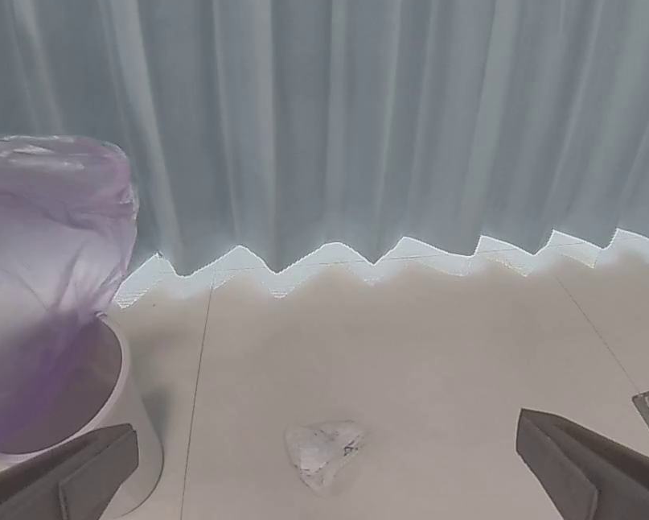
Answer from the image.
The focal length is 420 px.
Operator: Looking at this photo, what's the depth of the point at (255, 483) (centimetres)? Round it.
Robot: roughly 55cm
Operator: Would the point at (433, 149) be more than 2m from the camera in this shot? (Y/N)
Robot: N
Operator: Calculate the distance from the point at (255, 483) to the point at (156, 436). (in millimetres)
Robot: roughly 158mm
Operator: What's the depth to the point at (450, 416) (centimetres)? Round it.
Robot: roughly 61cm
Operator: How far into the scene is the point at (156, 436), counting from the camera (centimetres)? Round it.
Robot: roughly 56cm
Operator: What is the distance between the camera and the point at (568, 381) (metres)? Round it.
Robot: roughly 0.63m
